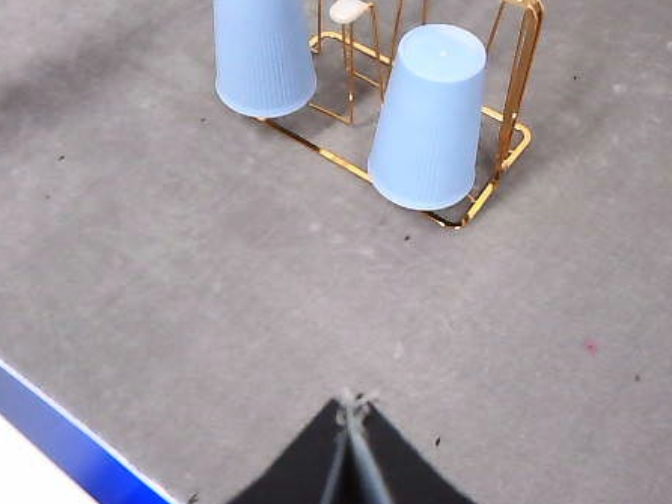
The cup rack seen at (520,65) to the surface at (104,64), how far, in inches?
15.1
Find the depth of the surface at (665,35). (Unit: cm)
64.9
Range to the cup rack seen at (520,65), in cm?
45.8
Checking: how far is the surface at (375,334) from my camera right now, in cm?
48.7
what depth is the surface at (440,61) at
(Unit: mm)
421
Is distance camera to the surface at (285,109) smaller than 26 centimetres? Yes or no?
No.
